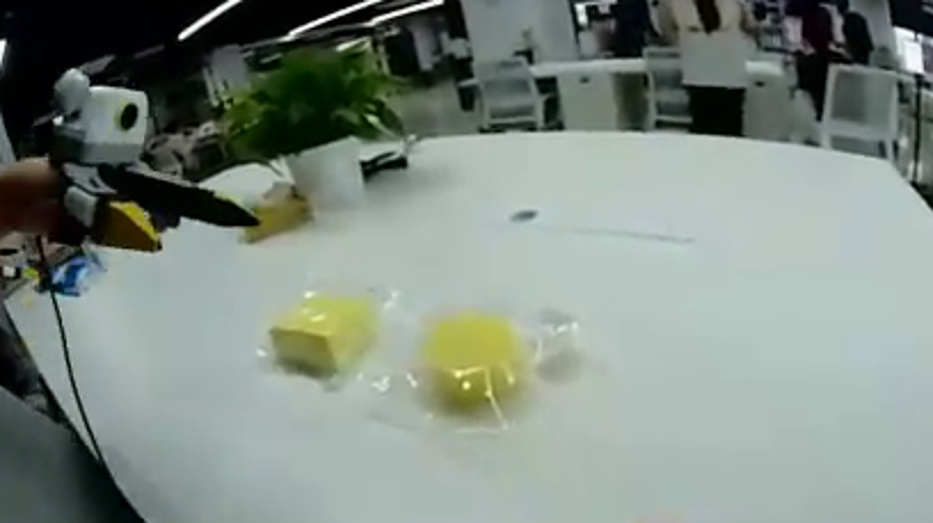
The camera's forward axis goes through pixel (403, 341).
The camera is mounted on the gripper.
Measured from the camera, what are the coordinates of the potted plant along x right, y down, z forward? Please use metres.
[-0.180, -0.393, 0.814]
